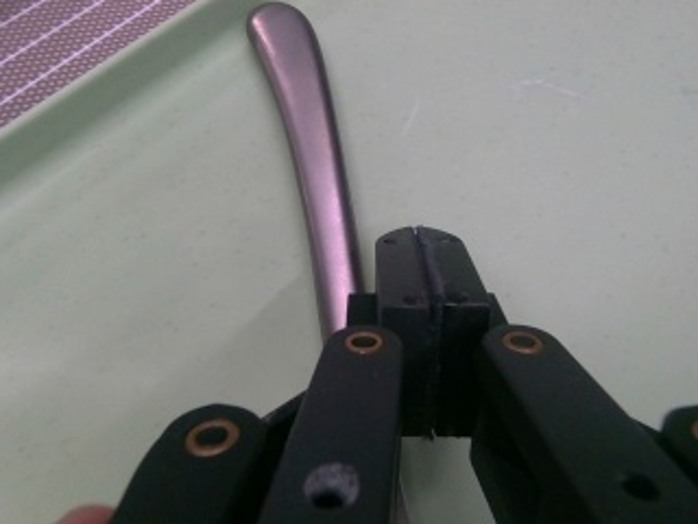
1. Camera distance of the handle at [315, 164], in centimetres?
12.1 cm.
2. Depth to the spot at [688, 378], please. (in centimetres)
10.7 cm.
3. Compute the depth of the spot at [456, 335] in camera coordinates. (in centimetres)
7.7 cm.
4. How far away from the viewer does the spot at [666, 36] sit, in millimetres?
146 mm.
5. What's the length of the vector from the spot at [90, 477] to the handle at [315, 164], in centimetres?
8.5 cm.
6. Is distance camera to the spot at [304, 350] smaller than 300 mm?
Yes.
